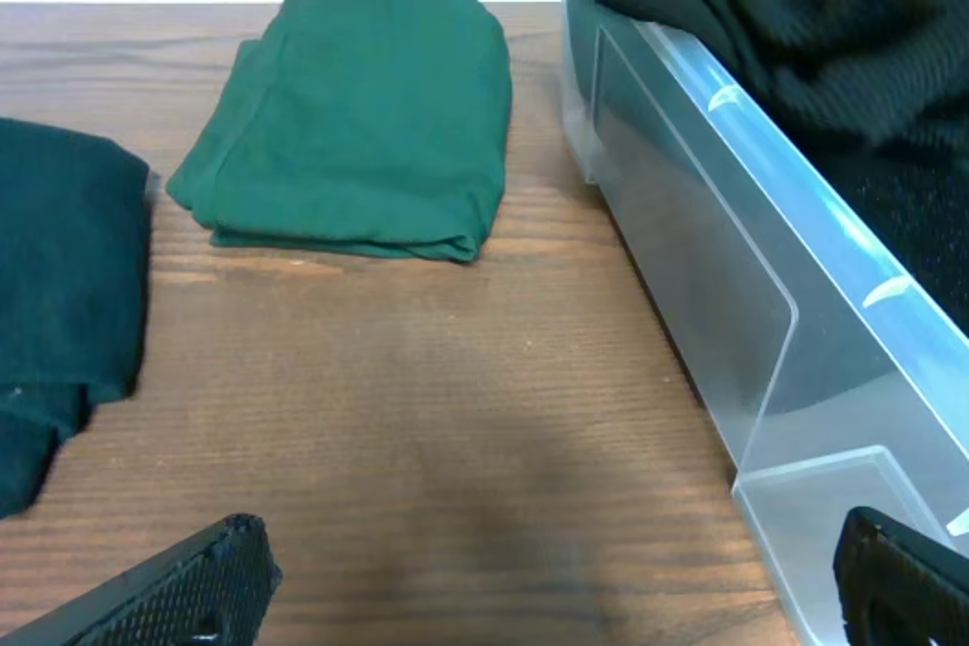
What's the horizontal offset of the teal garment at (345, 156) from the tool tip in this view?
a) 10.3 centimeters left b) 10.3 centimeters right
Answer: a) 10.3 centimeters left
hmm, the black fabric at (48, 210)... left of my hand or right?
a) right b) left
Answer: b) left
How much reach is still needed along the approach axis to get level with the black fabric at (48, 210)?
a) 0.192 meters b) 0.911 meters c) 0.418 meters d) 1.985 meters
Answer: a) 0.192 meters
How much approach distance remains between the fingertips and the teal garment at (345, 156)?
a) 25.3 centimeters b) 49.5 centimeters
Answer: a) 25.3 centimeters
